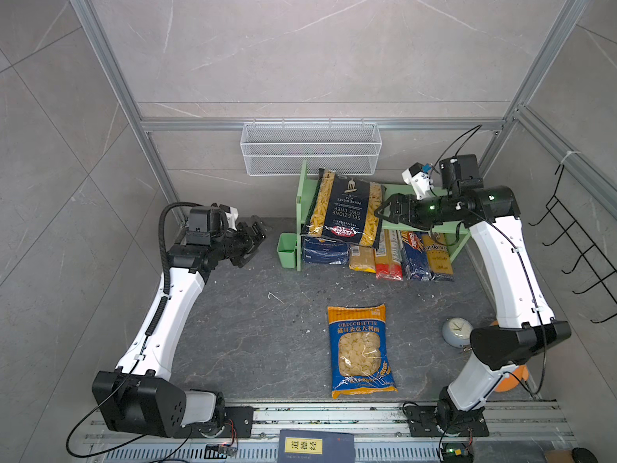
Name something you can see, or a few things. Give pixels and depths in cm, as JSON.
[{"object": "black wire hook rack", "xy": [555, 206], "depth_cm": 78.0}]
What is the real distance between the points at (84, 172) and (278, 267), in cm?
63.2
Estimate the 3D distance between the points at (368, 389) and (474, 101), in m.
0.920
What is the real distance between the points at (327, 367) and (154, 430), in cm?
52.0
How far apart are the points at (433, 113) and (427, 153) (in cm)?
15.1
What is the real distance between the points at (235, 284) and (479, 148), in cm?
98.9
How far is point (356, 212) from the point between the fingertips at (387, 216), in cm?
9.0
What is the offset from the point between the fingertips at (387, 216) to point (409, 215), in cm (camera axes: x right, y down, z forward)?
1.8, 0.8, -11.0
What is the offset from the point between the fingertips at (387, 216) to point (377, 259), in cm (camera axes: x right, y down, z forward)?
1.9, 12.3, 17.8
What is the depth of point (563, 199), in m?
0.759
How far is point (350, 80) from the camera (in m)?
0.842
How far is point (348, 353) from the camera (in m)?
0.831
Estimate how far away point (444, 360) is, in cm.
85.7
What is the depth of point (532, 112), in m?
0.849
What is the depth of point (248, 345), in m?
0.886
